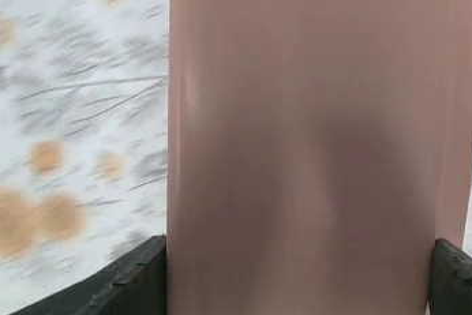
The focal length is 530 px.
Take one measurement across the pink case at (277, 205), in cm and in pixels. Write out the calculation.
Physical size ≈ 8.2 cm
Edge pixels: (168, 203), (467, 210)
Size in pixels = √((467 − 168)² + (210 − 203)²) = 299 px
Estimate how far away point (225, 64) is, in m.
0.121
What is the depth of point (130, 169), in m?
0.318
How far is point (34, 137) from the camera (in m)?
0.331
